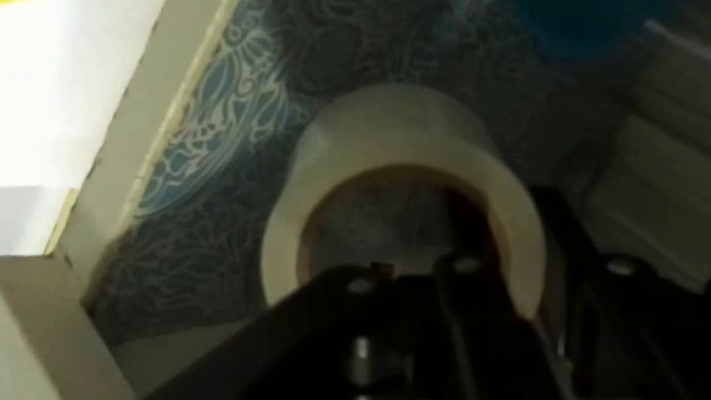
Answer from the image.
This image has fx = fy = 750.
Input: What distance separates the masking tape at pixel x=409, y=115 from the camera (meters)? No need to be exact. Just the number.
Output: 0.16
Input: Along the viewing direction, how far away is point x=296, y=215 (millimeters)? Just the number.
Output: 156
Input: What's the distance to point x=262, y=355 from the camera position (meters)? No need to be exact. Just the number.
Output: 0.10
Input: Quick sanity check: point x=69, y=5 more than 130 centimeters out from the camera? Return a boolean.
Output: false
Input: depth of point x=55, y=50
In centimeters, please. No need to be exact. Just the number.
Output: 59
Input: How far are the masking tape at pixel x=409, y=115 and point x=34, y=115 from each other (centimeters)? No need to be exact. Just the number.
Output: 54
